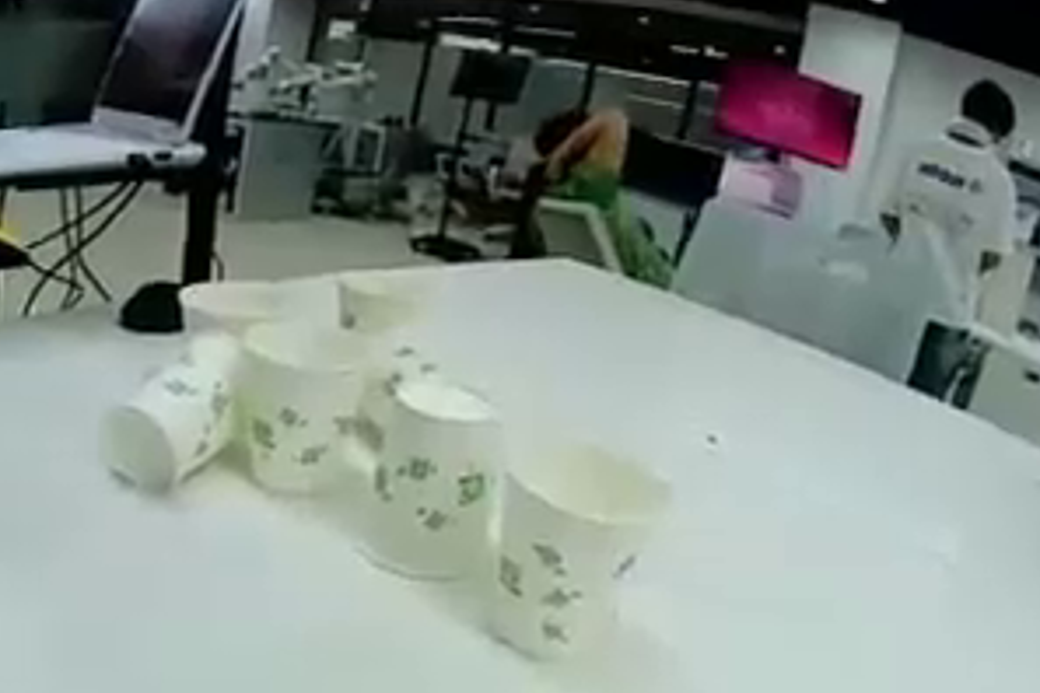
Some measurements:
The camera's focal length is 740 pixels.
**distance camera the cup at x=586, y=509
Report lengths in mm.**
314 mm.

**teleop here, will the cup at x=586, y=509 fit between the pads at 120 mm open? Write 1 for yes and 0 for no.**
1

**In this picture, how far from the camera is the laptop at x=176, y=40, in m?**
0.617 m.

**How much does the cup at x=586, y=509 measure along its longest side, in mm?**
100 mm.

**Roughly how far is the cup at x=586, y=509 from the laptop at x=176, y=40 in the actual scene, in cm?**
61.8 cm.

